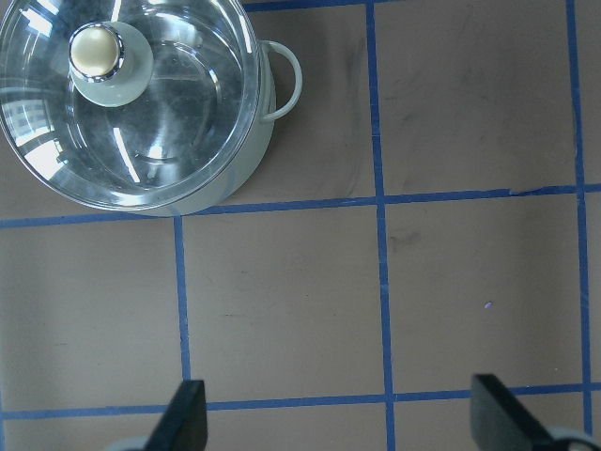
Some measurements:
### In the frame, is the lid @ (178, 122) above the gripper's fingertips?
Yes.

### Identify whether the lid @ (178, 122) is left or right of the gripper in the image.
Left, judging by the image.

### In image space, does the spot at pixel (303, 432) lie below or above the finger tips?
In the picture, the spot at pixel (303, 432) is below the finger tips.

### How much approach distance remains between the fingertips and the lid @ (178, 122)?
30.7 cm or so.

